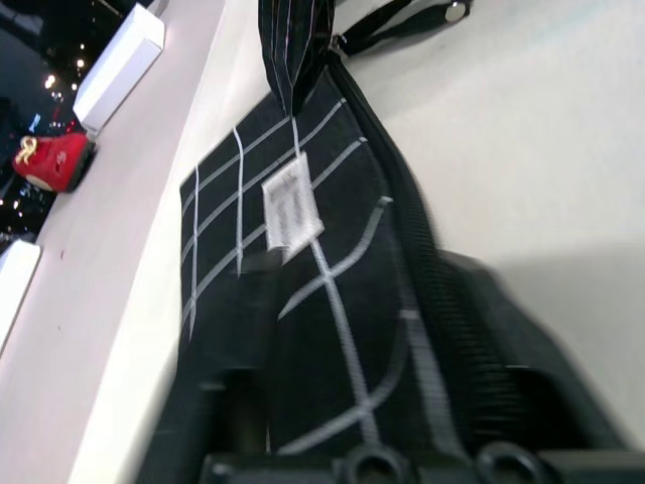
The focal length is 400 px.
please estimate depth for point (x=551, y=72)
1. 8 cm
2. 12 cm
2.
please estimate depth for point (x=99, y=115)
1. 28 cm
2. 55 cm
2.
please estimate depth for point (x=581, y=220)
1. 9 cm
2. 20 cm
1.
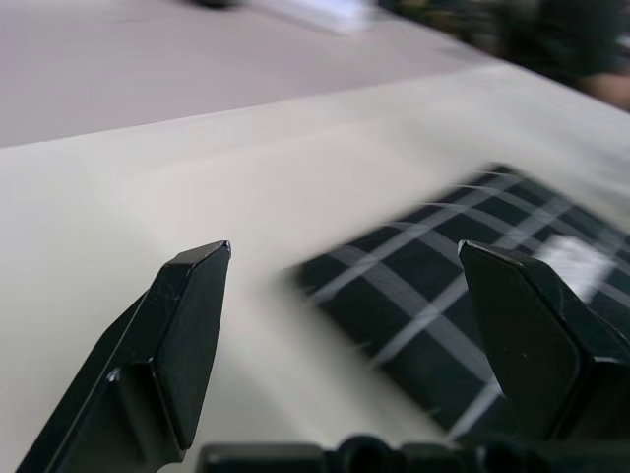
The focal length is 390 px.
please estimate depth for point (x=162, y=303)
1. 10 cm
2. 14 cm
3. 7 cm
3.
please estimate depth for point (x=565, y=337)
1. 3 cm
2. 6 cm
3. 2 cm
2.
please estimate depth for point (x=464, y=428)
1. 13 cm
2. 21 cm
1.
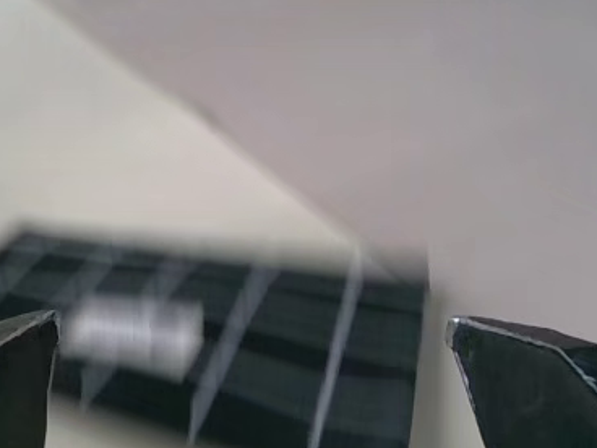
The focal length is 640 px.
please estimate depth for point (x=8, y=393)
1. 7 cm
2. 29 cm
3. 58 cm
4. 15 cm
1.
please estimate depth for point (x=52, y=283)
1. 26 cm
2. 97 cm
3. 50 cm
1.
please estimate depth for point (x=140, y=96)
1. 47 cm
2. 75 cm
1.
